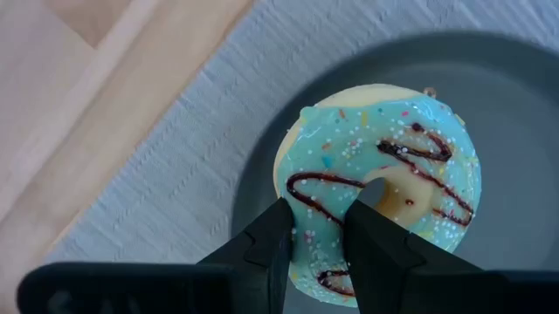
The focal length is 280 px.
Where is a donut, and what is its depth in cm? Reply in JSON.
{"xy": [379, 132], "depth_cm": 8.5}
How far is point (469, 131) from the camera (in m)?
0.139
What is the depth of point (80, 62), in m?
0.144
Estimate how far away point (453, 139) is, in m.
0.089
